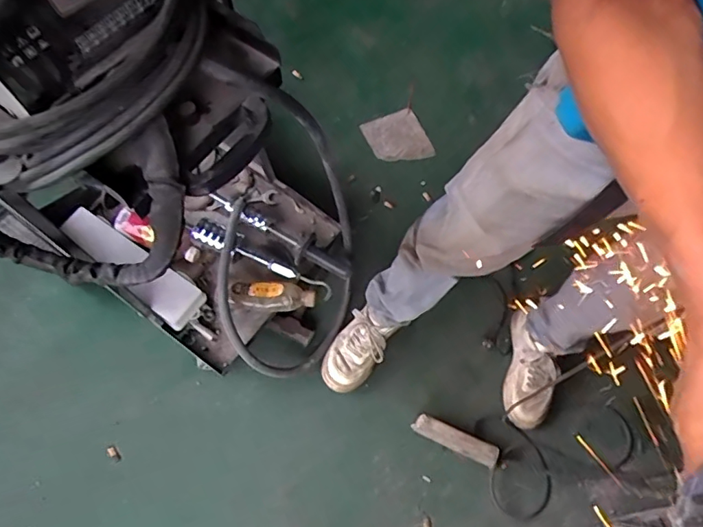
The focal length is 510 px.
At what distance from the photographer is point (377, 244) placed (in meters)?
1.31

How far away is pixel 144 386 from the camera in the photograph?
113.4 cm

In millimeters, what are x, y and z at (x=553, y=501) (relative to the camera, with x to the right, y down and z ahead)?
(421, 497, 1063)

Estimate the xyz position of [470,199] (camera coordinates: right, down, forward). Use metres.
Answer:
(0.148, -0.080, 0.634)

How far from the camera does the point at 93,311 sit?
1.21 m

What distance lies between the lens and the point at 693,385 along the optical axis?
32.6 cm

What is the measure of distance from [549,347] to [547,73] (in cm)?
68.7

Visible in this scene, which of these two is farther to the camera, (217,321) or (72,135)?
(217,321)

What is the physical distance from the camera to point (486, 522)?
3.429ft

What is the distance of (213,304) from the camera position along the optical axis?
3.608 ft

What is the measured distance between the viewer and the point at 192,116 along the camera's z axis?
2.002 feet

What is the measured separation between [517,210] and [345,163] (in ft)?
2.70

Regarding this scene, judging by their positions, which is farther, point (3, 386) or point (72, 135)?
point (3, 386)

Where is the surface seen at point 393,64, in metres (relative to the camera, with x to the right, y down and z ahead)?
(0.122, -0.582, 1.496)

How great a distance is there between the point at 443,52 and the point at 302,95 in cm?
44.4

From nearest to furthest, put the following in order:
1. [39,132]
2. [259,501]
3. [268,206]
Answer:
[39,132]
[259,501]
[268,206]

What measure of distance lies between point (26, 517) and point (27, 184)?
849mm

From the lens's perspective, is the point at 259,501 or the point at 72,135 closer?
the point at 72,135

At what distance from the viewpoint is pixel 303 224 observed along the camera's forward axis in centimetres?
117.0

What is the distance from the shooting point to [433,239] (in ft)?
2.60

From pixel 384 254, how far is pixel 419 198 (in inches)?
7.08

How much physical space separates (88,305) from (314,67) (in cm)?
86.8

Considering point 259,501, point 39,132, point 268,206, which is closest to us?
point 39,132
